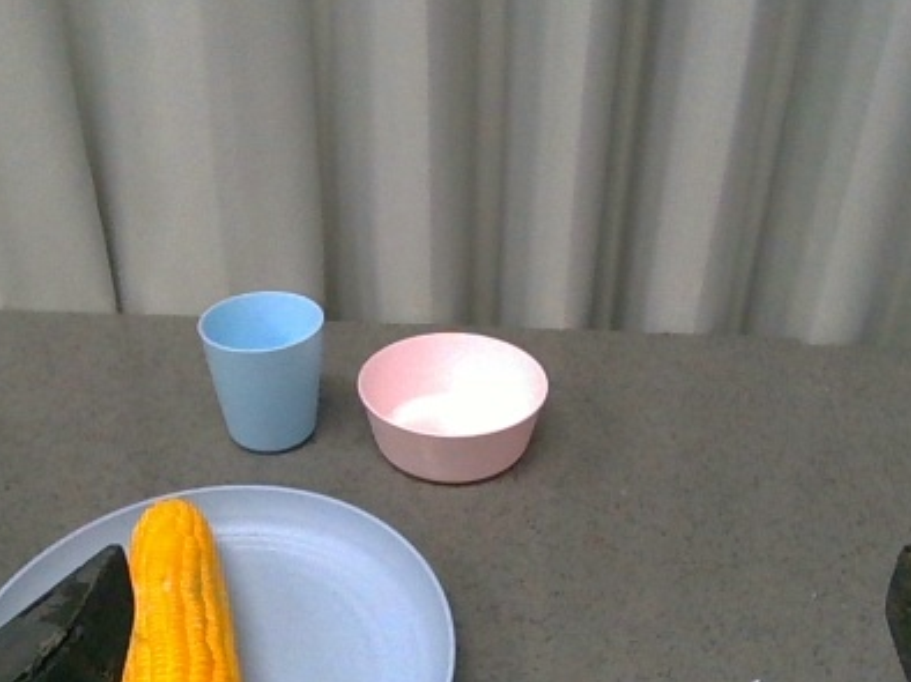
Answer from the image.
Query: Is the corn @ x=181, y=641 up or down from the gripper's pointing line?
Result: down
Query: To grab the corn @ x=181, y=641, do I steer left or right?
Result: left
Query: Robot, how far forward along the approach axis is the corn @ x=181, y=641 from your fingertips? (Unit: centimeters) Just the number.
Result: 20.4
